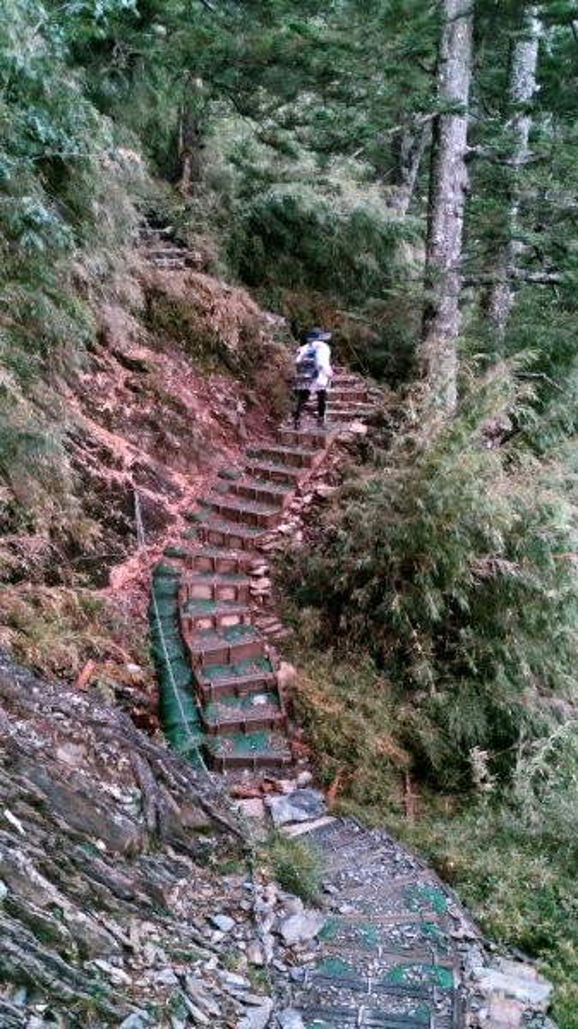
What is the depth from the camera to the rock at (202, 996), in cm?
336.9
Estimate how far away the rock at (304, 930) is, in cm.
434.4
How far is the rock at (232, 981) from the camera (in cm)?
363.1
